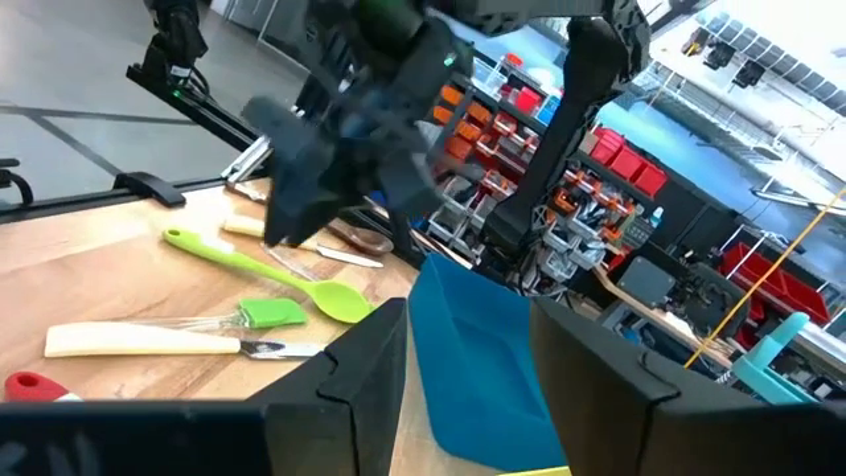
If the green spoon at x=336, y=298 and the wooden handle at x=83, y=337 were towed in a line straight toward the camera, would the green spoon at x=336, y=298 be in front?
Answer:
no
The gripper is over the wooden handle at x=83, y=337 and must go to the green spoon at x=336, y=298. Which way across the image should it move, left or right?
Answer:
right
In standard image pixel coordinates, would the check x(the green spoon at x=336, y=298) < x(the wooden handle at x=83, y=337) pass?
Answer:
no
